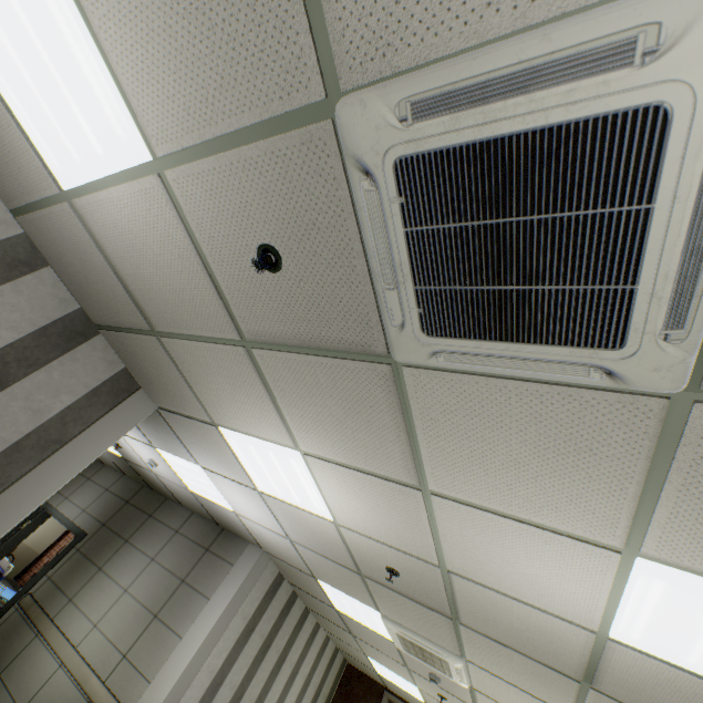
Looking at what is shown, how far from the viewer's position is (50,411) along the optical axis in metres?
3.00

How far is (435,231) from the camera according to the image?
113 cm

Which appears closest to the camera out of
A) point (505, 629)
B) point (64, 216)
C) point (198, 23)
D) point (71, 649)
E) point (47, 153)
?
point (198, 23)

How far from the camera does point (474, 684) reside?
13.8 ft

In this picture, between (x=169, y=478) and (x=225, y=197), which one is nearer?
(x=225, y=197)

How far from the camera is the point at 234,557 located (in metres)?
5.39

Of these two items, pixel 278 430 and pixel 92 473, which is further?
pixel 92 473

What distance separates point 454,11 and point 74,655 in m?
7.41

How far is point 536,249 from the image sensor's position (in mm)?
1017

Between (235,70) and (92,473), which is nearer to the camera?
(235,70)

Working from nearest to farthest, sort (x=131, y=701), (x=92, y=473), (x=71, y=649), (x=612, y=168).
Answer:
(x=612, y=168)
(x=131, y=701)
(x=71, y=649)
(x=92, y=473)

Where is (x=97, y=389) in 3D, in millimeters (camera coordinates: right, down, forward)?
(-2354, 348, 3293)

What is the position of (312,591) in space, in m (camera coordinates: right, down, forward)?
(-0.59, 3.68, 5.43)

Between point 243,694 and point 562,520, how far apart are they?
6.16m

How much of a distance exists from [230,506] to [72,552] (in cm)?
384

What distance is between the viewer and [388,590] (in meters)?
3.66

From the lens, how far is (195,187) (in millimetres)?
1596

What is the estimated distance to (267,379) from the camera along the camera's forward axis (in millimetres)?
2296

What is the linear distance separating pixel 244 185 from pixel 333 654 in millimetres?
9299

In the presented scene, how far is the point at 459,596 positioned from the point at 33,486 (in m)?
3.61

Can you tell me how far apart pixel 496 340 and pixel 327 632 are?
8.12m

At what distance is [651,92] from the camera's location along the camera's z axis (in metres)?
0.73

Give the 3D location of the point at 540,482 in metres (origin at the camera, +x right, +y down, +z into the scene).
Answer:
(0.88, 0.61, 1.65)
